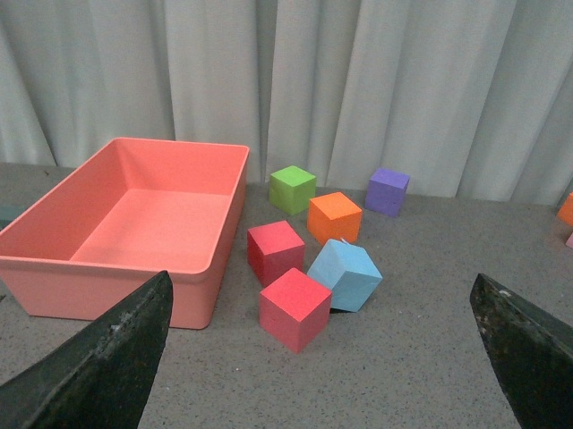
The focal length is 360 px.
In the approach direction, what's the distance between the fingertips and the block at pixel (x=295, y=301)? No need to be exact. Spell it out.
twenty-two centimetres
In the image seen by the wrist camera, must the arm shift upward or downward to aim at the block at pixel (x=295, y=301)?
down
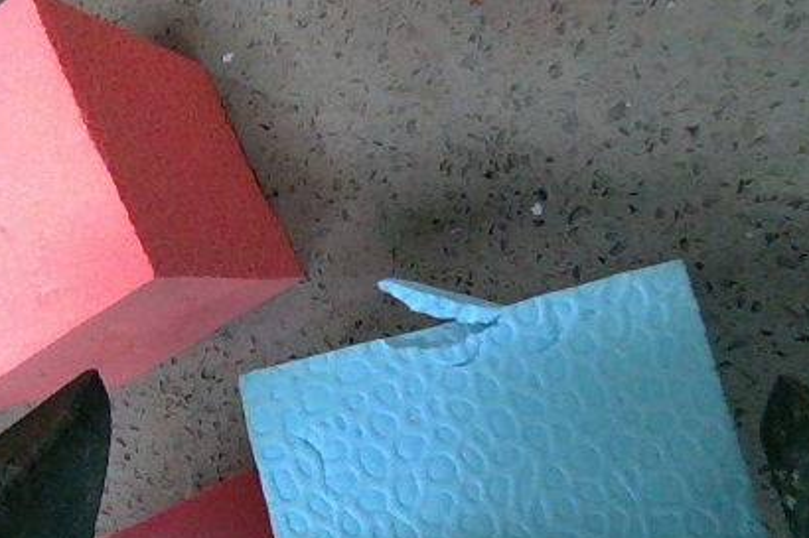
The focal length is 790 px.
In the approach direction, what's the distance between the fingertips and the block at pixel (x=62, y=209)? No need to be exact. Spell it out.
four centimetres
